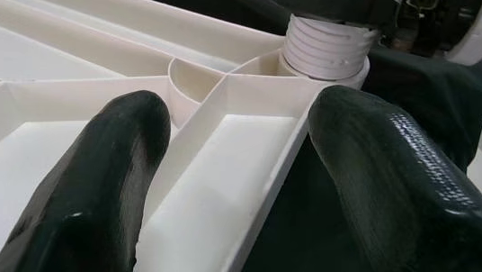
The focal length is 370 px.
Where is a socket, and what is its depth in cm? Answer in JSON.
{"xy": [321, 52], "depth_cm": 19.7}
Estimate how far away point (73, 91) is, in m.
0.184
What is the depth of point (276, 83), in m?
0.190
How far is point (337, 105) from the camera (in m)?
0.087
